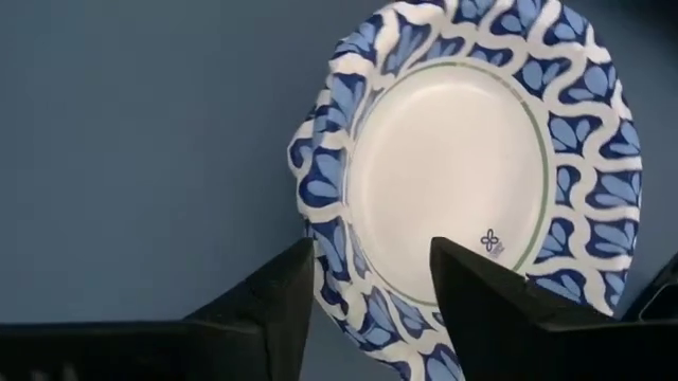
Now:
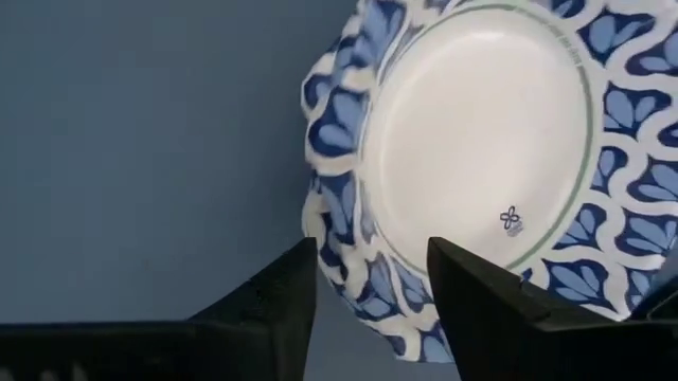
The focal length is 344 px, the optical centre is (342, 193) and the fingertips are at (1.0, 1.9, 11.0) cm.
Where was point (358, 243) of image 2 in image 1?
[353, 279]
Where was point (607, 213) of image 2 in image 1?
[574, 224]
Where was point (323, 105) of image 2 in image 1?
[308, 163]
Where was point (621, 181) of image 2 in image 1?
[579, 194]
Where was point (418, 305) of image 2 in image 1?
[417, 331]
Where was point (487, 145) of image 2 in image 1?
[456, 178]
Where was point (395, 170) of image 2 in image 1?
[379, 212]
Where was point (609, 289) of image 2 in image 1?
[589, 293]
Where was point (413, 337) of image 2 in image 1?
[416, 361]
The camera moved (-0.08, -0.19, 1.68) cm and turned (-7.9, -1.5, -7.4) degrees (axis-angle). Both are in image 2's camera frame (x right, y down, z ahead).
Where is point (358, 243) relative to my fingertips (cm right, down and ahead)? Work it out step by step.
Match in image 1: (353, 279)
Lens distortion: small
With the camera's turn undone = (353, 279) rotated by (7.9, 1.5, 7.4) degrees = (354, 231)
Disparity in y = 231 - 243 = -12 px
Pixels from centre = 231 - 193 = 38 px
Depth = (focal length · move down - pixels from centre · move ahead) / disparity = (344 · (-0.19) - 38 · 1.68) / (-12) = (-65.36 - 63.84) / (-12) = -129.2 / (-12) = 10.8 cm
Right of the camera = (x - centre x) · depth / focal length = (358 - 342) · 10.8 / 344 = 0.5 cm
Down from the camera = (y - centre y) · depth / focal length = (243 - 193) · 10.8 / 344 = 1.6 cm
Offset = (right, down, depth) - fingertips = (0.5, 1.6, 10.8) - (1.0, 1.9, 11.0) = (-0.5, -0.3, -0.2) cm
Between the fingers? yes
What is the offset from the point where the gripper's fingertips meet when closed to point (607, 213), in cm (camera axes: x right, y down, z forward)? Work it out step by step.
Match in image 1: (574, 224)
Lens distortion: small
With the camera's turn undone = (574, 224) rotated by (7.9, 1.5, 7.4) degrees = (582, 207)
Disparity in x = 582 - 607 = -25 px
Pixels from centre = 582 - 342 = 240 px
Depth = (focal length · move right - pixels from centre · move ahead) / disparity = (344 · (-0.08) - 240 · 1.68) / (-25) = (-27.52 - 403.2) / (-25) = -430.72 / (-25) = 17.2 cm
Right of the camera ≈ 13.4 cm
Down from the camera ≈ 1.0 cm
Offset = (right, down, depth) - fingertips = (13.4, 1.0, 17.2) - (1.0, 1.9, 11.0) = (12.4, -0.9, 6.2) cm
Between the fingers? no
